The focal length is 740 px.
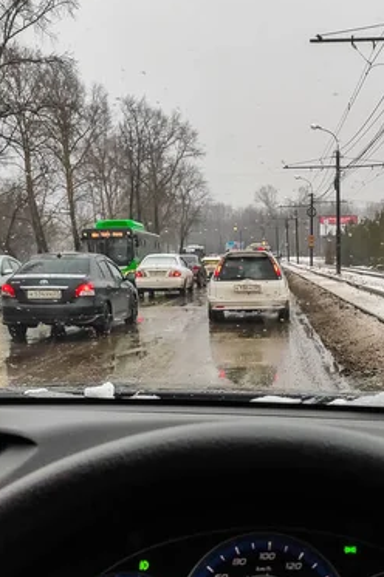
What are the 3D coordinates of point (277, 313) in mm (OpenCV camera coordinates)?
(1753, 513, 15262)

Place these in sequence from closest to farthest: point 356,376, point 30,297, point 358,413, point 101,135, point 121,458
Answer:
1. point 121,458
2. point 358,413
3. point 356,376
4. point 30,297
5. point 101,135

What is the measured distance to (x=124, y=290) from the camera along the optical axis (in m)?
15.0

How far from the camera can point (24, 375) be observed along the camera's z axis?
8965mm

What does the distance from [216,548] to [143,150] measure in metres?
58.5

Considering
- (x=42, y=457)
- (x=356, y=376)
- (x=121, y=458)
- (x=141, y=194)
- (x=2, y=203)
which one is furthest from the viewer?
(x=141, y=194)

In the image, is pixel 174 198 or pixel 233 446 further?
pixel 174 198

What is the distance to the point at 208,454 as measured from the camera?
123cm

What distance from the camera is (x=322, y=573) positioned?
57.3 inches

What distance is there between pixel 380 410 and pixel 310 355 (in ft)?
26.9

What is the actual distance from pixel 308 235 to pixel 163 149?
19.6m

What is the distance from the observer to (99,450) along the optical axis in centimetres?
121

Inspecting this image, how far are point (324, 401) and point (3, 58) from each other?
31738 mm

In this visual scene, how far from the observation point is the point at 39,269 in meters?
13.6

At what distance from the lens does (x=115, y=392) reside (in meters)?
2.64

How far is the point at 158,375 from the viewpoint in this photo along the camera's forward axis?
8.83 m

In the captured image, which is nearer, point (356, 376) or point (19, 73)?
point (356, 376)

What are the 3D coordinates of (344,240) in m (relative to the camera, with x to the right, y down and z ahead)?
(14.59, -4.54, 72.28)

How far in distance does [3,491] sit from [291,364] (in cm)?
860

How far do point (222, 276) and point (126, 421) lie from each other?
13171 millimetres

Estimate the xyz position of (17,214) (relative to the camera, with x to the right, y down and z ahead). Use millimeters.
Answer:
(-9008, -3824, 38564)

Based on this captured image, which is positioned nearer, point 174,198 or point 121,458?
point 121,458

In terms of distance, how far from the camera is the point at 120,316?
47.4 feet
